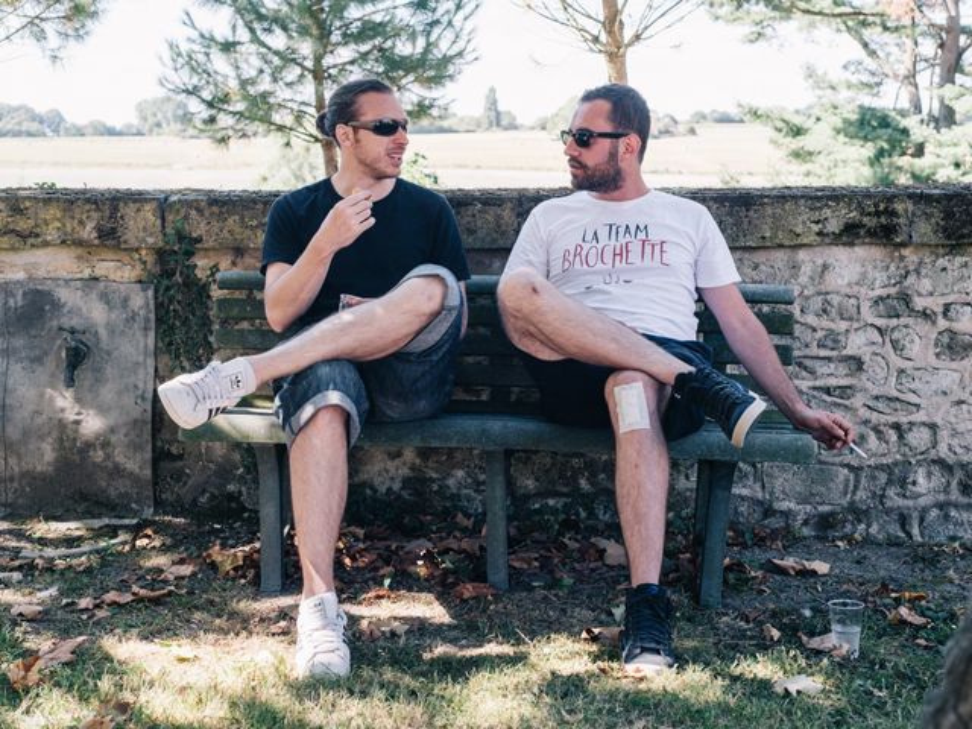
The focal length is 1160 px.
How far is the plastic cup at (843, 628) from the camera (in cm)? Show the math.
Edges: (851, 599), (851, 658)
Actual size ≈ 15.3 cm
Size in pixels = 658 − 599 = 59 px
Depth = focal length × actual size / size in pixels = 1160 × 15.3 / 59 = 300.8 cm
